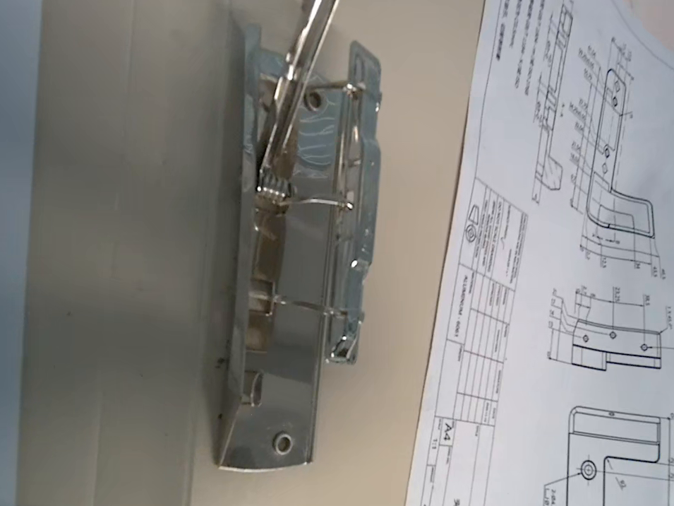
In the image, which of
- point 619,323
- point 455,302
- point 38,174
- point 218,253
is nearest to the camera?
point 38,174

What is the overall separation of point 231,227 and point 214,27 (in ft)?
0.143

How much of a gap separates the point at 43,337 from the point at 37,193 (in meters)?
0.027

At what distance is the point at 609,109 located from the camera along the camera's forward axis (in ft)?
0.833

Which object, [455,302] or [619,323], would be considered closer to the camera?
[455,302]

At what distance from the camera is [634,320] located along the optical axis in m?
0.237

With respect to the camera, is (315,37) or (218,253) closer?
(218,253)

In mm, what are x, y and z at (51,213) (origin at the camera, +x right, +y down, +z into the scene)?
(-58, -7, 102)

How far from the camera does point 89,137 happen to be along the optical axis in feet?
0.351

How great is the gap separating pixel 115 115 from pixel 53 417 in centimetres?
6.1

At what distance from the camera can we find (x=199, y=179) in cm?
12.0

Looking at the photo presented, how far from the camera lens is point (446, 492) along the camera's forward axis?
0.166 metres

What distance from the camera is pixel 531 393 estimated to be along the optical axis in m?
0.198

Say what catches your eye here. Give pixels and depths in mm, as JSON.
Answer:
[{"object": "beige folder", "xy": [130, 348], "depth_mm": 108}, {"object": "drawing sheet", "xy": [607, 333], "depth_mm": 230}]

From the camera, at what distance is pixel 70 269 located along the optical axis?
10.3 centimetres

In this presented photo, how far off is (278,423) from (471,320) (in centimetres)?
9.0

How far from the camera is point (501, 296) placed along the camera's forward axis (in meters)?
0.191

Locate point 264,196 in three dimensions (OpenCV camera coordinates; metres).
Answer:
(-0.018, -0.012, 0.126)
